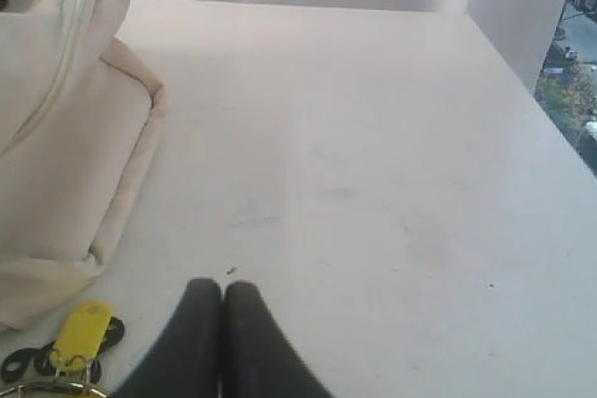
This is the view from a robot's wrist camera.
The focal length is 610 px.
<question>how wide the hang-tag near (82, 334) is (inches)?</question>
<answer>Roughly 0.8 in.</answer>
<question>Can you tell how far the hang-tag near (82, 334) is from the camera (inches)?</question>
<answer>Roughly 11.7 in.</answer>
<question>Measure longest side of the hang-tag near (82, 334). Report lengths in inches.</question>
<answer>Roughly 1.5 in.</answer>
